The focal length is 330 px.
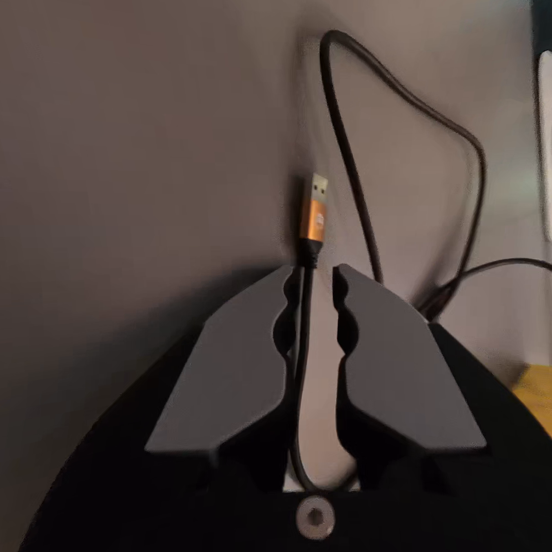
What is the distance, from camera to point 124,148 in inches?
4.38

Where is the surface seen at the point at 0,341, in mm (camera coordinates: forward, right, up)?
(95, -70, -17)

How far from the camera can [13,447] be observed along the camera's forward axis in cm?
9.6

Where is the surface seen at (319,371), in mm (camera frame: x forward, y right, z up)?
(158, 23, -47)

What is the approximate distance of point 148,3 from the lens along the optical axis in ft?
0.379

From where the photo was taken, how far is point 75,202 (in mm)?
104

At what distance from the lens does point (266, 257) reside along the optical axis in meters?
0.141

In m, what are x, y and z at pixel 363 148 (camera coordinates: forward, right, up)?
(0.176, 0.049, 0.069)

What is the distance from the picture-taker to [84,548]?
0.053 m

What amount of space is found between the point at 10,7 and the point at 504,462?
155 millimetres

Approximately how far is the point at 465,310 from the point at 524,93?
0.851 feet

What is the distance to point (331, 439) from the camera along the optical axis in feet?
0.535

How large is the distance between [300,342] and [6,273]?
0.334 ft

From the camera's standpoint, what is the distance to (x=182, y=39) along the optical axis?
0.121 m

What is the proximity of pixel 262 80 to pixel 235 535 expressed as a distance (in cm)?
15.0

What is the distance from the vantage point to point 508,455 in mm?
55
